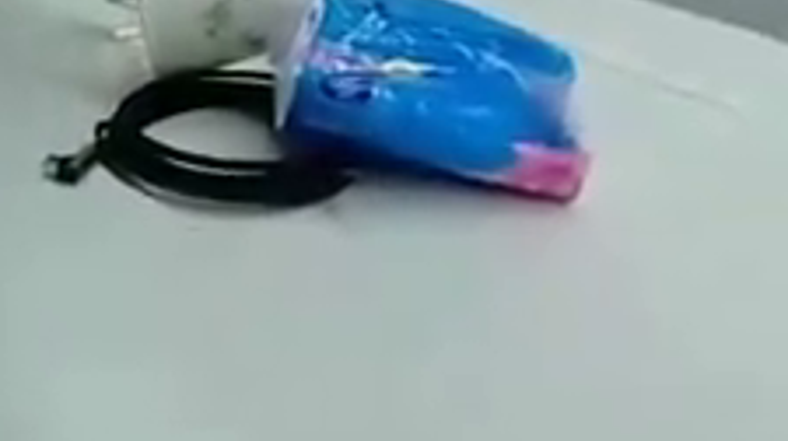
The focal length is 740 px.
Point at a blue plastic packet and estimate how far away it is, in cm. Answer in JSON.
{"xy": [394, 71], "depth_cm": 31.4}
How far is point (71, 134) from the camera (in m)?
0.317
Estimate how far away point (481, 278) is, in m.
0.264
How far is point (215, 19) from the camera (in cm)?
35.8
